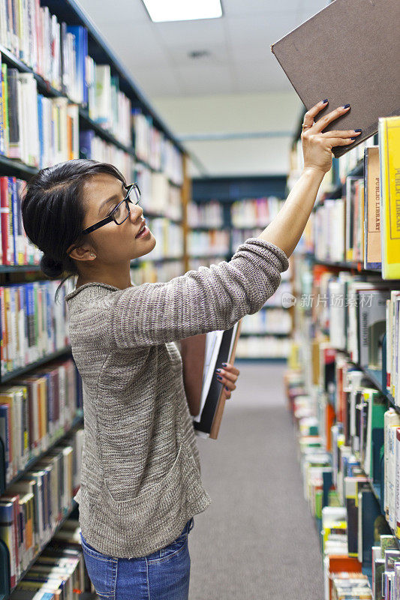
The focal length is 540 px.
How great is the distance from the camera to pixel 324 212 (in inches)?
105

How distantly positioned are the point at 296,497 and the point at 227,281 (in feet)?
7.70

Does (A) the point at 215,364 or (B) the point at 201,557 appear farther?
(B) the point at 201,557

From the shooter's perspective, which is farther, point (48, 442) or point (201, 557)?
point (201, 557)

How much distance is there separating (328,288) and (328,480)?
0.84 metres

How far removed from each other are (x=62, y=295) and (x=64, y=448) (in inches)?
23.0

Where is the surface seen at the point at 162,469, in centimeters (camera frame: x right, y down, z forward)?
(-7, 32, 103)

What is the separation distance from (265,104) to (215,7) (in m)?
2.64

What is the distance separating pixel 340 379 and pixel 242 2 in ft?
6.04

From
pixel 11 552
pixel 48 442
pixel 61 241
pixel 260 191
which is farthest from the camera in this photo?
pixel 260 191

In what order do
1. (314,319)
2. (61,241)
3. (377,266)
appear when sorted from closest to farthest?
(61,241)
(377,266)
(314,319)

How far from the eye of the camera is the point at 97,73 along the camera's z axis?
8.06 feet

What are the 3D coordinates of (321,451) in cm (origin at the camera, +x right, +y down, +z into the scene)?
(63, 79, 282)

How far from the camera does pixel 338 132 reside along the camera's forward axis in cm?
92

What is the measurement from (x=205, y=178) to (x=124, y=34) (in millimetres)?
4028

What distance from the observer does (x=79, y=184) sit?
0.97m

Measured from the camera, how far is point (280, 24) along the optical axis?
283cm

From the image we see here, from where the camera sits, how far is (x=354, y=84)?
0.92 metres

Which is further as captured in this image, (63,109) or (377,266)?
(63,109)

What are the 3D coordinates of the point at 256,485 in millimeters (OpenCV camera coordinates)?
(314, 1038, 3018)

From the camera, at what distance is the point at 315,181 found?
917 millimetres

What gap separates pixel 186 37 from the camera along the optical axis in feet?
11.8

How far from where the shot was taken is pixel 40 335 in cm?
184
